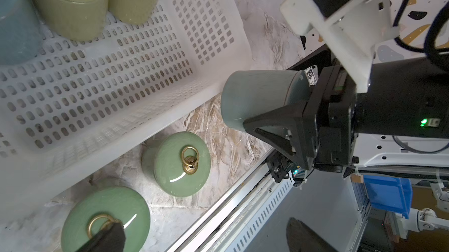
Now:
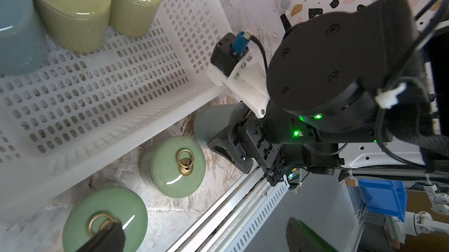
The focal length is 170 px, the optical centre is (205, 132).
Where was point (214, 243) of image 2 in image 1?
[217, 240]
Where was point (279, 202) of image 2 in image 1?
[283, 199]
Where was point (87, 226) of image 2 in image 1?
[87, 227]
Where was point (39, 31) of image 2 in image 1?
[32, 16]
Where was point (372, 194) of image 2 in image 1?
[377, 190]
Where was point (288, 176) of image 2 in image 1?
[293, 172]
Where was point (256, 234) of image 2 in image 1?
[259, 231]
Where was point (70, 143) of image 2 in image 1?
[69, 138]
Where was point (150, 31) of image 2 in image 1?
[152, 18]
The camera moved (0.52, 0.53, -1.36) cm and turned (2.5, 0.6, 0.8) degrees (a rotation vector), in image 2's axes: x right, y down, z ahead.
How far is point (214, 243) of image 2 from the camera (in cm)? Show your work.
Match in image 1: (217, 240)
Lens distortion: small, but non-square pixels can throw off triangulation
Depth ≈ 33.9 cm
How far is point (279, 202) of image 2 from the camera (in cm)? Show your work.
Match in image 1: (283, 199)
Lens distortion: small, but non-square pixels can throw off triangulation
Depth ≈ 45.9 cm
